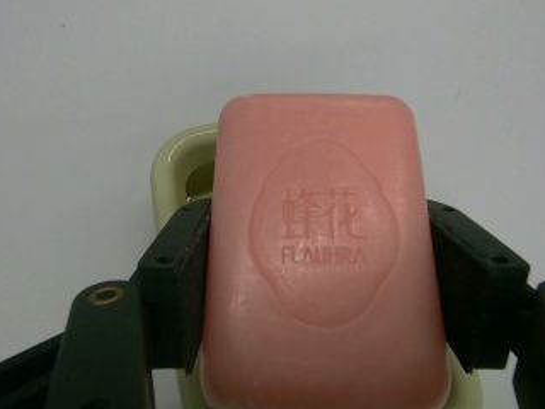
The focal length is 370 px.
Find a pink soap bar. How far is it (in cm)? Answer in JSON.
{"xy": [326, 333], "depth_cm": 6.8}
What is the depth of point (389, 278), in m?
0.07
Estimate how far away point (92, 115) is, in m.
0.18
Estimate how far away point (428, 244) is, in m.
0.08
